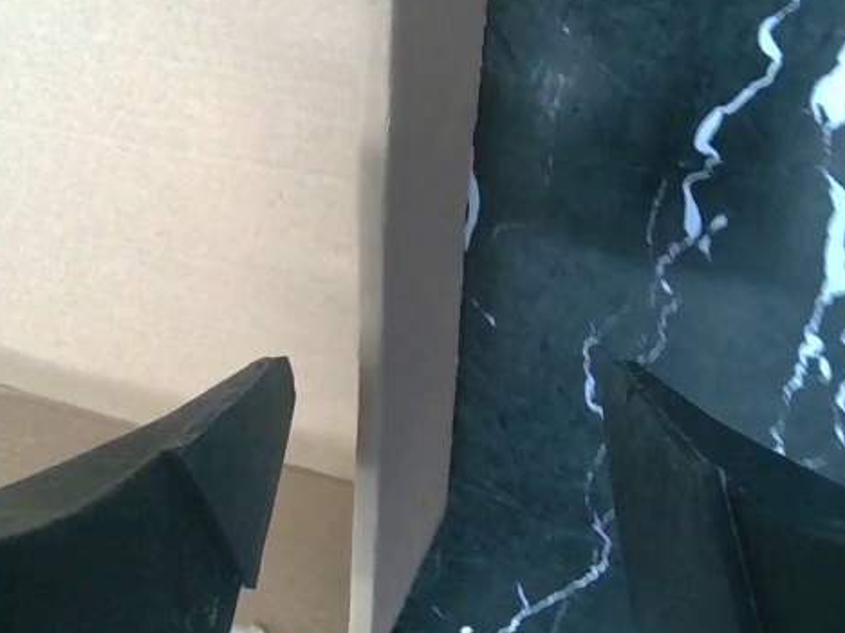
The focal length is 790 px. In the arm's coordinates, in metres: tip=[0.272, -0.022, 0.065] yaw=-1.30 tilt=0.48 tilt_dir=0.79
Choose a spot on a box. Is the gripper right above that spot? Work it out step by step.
Box: pixel (102, 60)
Where the gripper would land: (502, 263)
Error right in the picture ≈ -0.101 m
Error up in the picture ≈ 0.046 m
Picture right, in the arm's axes = (cos(yaw), sin(yaw)) = (cos(-1.30), sin(-1.30)) = (0.267, -0.964)
Picture up, in the arm's axes = (-sin(yaw), cos(yaw)) = (0.964, 0.267)
Move = error right · picture right + error up · picture up = -0.101 · (0.267, -0.964) + 0.046 · (0.964, 0.267) = (0.017, 0.110) m
Target = tip + move = (0.272, -0.022) + (0.017, 0.110) = (0.289, 0.088) m
Distance to move = √(0.017² + 0.110²) = 0.111 m
Lined up (within 0.02 m)? 0.111 ≥ 0.02, so no
